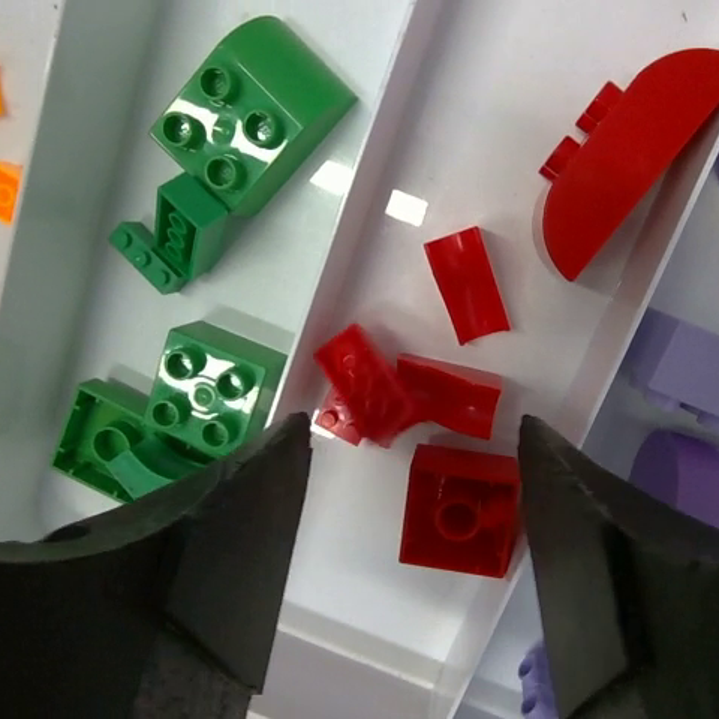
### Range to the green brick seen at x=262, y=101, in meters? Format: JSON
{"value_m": 0.157}

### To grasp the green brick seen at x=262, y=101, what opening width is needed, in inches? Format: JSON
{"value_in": 1.9}

